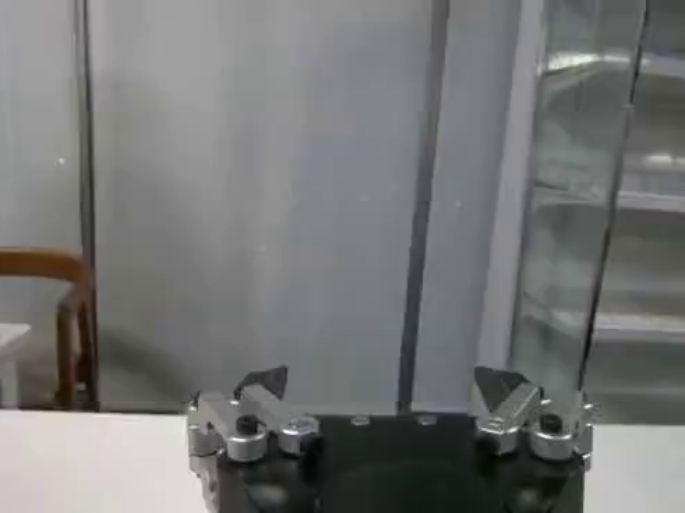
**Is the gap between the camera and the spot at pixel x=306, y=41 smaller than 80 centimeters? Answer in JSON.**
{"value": false}

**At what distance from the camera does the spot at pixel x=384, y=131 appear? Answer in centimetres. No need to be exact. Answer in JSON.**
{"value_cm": 176}

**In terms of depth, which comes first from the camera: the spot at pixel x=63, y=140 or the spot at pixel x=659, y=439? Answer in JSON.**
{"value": "spot at pixel x=659, y=439"}

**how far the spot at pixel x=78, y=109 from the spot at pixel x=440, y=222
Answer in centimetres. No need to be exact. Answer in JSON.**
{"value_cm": 139}

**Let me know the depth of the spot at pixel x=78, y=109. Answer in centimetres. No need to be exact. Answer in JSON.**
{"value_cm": 166}

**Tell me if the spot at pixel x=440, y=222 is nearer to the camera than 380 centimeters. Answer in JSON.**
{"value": true}

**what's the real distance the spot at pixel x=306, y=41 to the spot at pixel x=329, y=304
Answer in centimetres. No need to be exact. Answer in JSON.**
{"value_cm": 99}

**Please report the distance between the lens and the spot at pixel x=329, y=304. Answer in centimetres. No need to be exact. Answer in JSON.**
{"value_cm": 184}

